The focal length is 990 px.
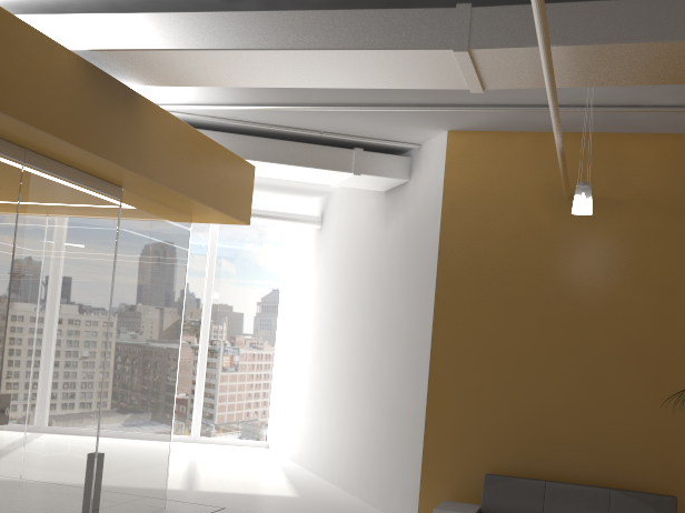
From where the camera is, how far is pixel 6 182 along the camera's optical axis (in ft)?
24.7

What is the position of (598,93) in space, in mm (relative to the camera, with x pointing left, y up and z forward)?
(-2377, 1513, 9464)

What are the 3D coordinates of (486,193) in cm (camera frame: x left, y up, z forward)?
(-159, 69, 1114)

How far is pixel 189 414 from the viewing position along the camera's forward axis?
59.8ft

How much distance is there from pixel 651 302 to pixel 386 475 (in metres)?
3.75

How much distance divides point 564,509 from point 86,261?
5.37 meters

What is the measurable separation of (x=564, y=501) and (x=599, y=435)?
2.81ft

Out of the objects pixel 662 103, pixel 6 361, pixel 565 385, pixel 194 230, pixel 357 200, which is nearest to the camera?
pixel 6 361

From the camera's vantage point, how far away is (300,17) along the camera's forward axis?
7195 millimetres

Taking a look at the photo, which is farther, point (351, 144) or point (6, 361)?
point (351, 144)

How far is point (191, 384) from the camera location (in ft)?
60.0

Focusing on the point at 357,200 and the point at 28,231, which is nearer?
the point at 28,231

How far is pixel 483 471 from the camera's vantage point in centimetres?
1078

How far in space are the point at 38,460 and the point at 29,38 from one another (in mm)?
3534

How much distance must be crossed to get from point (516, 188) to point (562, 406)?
2.43 meters

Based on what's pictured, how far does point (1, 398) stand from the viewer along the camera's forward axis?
298 inches

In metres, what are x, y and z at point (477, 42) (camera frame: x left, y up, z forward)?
(-0.91, 1.45, 6.85)

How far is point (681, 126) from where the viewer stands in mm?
10421

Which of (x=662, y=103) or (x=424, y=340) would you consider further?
(x=424, y=340)

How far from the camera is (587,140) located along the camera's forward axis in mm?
10946

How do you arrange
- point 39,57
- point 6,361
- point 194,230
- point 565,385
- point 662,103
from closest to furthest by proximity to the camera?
point 39,57, point 6,361, point 662,103, point 565,385, point 194,230

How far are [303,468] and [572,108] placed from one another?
27.0 feet

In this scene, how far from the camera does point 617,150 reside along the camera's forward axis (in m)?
10.9
